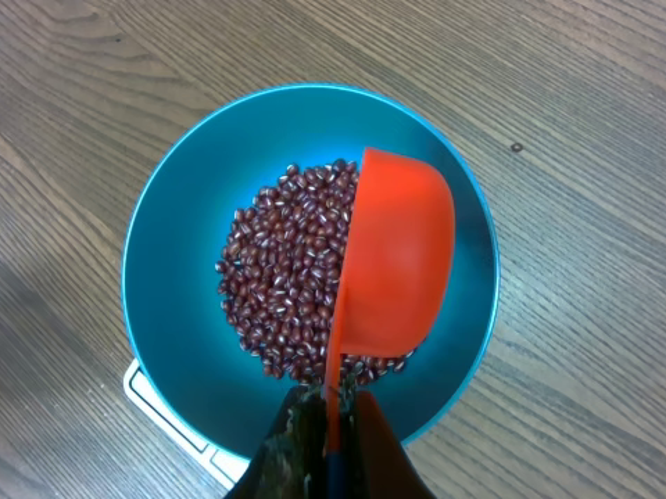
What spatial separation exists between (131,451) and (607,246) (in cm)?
33.4

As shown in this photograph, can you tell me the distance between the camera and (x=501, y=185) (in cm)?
27.9

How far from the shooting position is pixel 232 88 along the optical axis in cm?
32.1

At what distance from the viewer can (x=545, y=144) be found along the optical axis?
277 millimetres

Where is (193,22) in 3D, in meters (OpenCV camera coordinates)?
(-0.103, -0.168, 0.333)

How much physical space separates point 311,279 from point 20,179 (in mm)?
263

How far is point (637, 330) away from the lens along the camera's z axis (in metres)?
0.256

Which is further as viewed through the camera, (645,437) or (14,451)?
(14,451)

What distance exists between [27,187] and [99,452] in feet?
0.665

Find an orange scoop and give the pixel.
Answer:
[398, 257]

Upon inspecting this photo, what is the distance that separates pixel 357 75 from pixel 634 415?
0.270 m

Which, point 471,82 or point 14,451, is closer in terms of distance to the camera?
point 471,82

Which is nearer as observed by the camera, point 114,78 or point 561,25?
point 561,25

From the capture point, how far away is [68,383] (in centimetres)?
32.2

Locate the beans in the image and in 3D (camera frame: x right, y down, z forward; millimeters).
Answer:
[279,290], at (-28, 22, 240)

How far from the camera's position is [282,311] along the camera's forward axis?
0.789 ft

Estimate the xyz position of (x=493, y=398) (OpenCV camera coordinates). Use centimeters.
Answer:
(9.6, 8.9, 26.7)

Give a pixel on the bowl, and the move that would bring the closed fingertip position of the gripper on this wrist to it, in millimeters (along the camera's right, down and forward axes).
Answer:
[175, 250], offset (-83, -34, 137)

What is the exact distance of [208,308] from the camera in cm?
24.6

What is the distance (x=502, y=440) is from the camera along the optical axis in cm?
26.4
